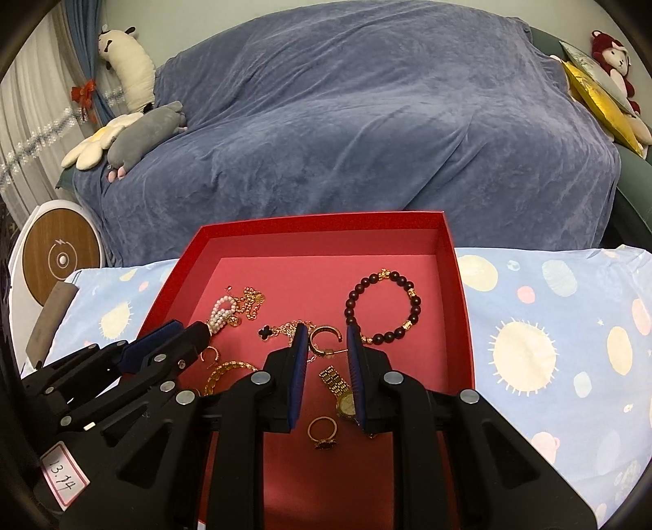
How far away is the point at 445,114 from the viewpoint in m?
0.515

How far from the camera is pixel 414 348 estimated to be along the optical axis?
0.546 ft

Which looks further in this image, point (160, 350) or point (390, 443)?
point (390, 443)

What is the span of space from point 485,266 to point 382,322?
11.9cm

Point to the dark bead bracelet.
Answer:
(383, 306)

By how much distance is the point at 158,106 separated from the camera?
983 millimetres

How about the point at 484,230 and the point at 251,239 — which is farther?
the point at 484,230

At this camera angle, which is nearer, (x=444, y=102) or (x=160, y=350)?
(x=160, y=350)

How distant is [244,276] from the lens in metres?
0.248

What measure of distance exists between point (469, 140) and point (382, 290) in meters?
0.532

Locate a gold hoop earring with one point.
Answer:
(324,336)

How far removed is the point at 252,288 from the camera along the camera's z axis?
23.6 centimetres

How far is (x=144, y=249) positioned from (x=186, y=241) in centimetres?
26.2

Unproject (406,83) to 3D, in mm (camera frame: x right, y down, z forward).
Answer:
(282, -632, 678)

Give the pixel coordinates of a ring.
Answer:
(322,434)

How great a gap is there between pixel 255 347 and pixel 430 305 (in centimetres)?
14.5

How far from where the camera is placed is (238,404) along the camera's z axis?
0.209 feet

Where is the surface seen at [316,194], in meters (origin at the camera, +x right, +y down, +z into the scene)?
(-0.024, -0.179, 0.627)

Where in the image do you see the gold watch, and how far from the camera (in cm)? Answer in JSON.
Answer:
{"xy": [340, 391], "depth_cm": 15.4}

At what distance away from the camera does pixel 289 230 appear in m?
0.229

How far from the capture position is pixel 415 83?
67.1cm
